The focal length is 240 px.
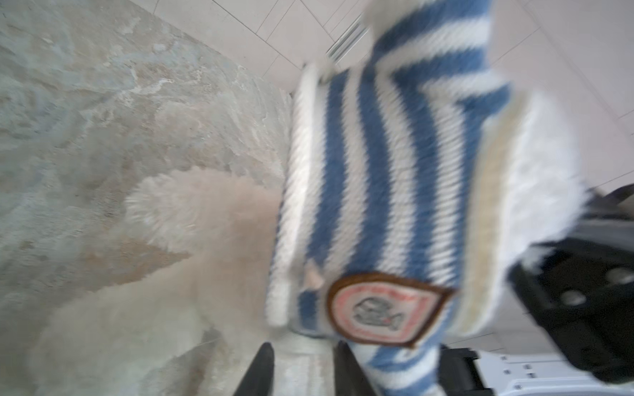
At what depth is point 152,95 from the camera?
1.138 ft

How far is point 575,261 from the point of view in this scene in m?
0.14

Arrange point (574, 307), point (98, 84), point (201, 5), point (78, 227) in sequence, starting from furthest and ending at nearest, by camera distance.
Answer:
point (201, 5) → point (98, 84) → point (78, 227) → point (574, 307)

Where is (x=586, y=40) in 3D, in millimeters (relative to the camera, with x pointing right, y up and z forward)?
(561, 304, 566)

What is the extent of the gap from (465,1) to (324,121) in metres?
0.05

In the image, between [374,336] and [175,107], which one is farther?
[175,107]

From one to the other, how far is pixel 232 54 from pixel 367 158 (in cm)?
68.6

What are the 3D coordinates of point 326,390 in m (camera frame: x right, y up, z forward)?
(0.013, -0.254, 0.321)

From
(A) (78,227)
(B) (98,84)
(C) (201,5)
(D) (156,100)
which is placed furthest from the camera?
(C) (201,5)

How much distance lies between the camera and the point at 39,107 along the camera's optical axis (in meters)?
0.23

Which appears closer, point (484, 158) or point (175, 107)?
point (484, 158)

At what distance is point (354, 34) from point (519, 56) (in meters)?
0.42

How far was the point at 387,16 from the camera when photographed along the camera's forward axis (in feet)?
0.26

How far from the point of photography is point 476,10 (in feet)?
0.25

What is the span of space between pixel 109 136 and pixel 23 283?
0.540 feet

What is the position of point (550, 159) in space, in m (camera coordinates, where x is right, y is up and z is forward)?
(0.073, 0.011, 0.081)

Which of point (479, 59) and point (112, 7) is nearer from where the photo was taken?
point (479, 59)

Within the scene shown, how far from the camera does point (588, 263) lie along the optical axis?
5.31 inches

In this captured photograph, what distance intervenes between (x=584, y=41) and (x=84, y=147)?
90.1 centimetres

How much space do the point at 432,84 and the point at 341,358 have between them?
0.09 metres

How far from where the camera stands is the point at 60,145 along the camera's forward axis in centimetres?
22.2

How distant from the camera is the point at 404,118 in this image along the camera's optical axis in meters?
0.08

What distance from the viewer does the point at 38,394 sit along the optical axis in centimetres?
13.6
